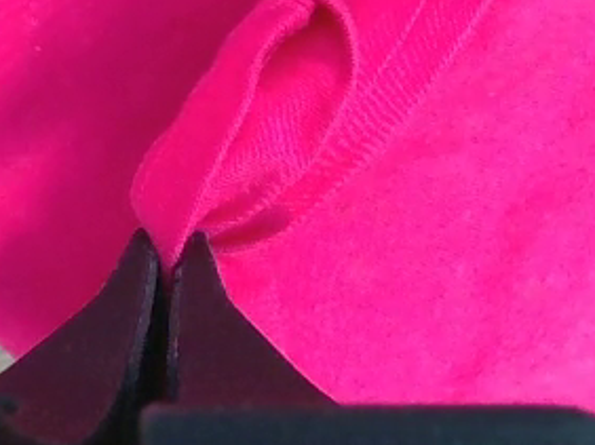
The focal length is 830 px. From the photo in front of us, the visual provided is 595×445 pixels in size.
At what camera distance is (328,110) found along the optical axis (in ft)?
0.455

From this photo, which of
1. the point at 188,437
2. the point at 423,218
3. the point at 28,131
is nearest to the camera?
the point at 188,437

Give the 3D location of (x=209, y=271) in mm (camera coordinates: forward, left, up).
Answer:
(122, 13, -7)

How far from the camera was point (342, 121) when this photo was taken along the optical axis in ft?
0.478

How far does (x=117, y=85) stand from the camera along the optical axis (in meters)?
0.170

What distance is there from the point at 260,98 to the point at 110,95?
0.156 ft

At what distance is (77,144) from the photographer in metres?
0.169

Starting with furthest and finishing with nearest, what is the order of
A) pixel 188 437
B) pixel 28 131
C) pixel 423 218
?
1. pixel 423 218
2. pixel 28 131
3. pixel 188 437

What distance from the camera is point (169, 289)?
0.115 metres

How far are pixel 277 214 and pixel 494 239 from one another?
0.089 m

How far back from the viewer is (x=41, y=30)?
0.531 ft

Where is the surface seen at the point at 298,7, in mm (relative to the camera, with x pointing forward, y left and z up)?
(133, 0, 35)

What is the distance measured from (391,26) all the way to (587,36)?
0.314ft

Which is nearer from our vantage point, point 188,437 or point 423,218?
point 188,437

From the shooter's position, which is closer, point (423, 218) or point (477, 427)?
point (477, 427)

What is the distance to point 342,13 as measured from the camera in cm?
13.5

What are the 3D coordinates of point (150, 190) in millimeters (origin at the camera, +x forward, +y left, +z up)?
(136, 25, 5)

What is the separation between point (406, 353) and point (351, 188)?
4.4 cm

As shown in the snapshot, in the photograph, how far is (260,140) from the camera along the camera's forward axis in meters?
0.136

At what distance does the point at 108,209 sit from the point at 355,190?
61mm

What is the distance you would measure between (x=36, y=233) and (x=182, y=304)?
74 millimetres

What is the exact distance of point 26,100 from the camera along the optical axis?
16.4 centimetres
